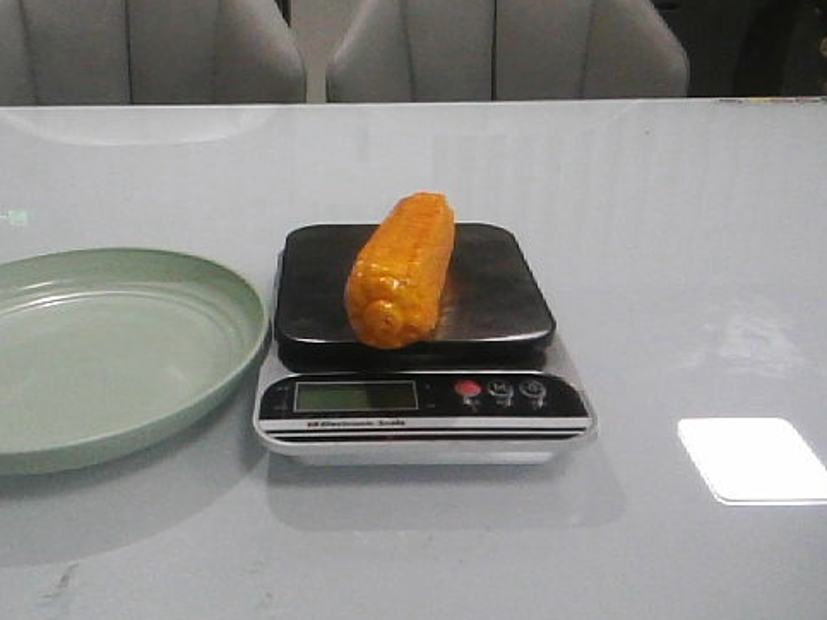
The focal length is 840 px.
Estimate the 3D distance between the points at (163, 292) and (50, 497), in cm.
16.5
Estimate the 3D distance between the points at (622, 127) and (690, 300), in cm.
39.4
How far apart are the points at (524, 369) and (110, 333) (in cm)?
22.6
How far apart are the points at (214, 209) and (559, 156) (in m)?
0.327
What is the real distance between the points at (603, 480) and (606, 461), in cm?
1.4
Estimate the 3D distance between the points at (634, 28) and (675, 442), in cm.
87.4
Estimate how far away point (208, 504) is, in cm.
35.1
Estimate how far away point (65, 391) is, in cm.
41.1
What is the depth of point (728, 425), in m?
0.397
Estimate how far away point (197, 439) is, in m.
0.392
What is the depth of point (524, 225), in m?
0.628
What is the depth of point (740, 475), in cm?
36.4
